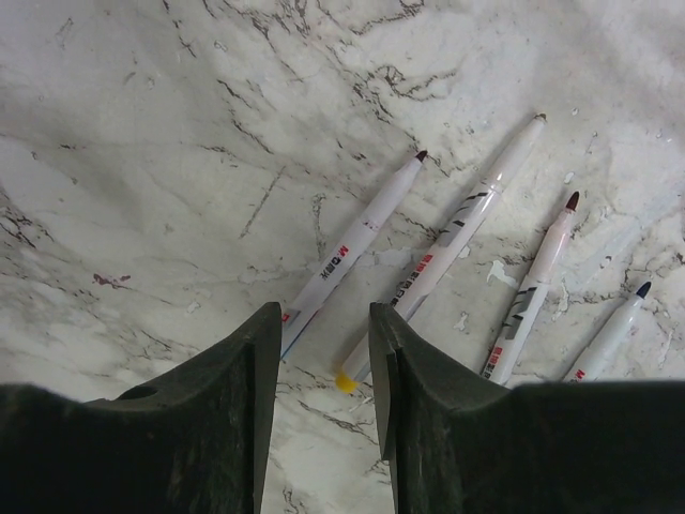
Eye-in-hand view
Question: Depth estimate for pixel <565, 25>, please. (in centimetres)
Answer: about 14.0 centimetres

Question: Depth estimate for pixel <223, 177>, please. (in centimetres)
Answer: about 15.3 centimetres

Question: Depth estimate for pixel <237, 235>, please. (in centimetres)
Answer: about 16.0 centimetres

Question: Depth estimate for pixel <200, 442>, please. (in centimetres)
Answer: about 6.3 centimetres

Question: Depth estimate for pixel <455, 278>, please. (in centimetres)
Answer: about 17.0 centimetres

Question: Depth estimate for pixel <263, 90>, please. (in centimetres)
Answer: about 14.3 centimetres

